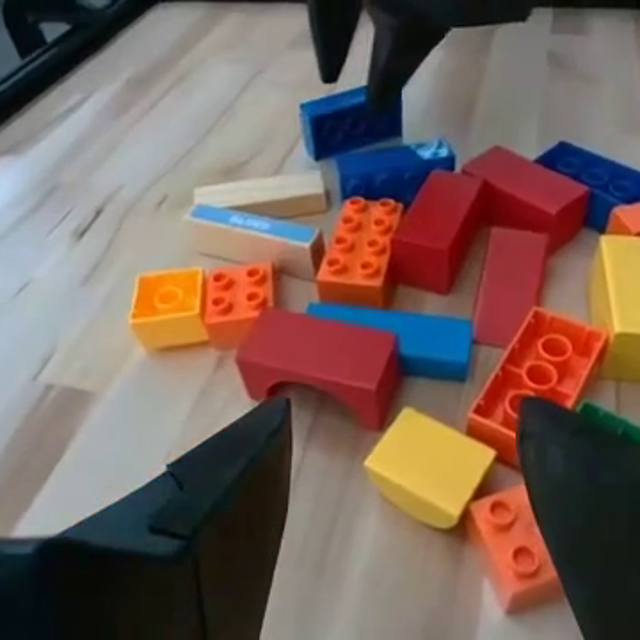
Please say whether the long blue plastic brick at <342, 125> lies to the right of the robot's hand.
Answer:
nope
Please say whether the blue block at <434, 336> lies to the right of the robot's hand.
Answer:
yep
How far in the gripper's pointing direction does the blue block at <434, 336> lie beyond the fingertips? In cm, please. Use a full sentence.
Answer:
Looking down the gripper's axis, the fingertips are behind the blue block at <434, 336> by 13.6 cm.
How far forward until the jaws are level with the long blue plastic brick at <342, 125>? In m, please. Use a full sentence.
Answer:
The remaining forward travel before the fingers are even with the long blue plastic brick at <342, 125> is 0.262 m.
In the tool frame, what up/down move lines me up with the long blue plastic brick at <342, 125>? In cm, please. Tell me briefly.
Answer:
It's 5.0 cm up in the gripper's frame.
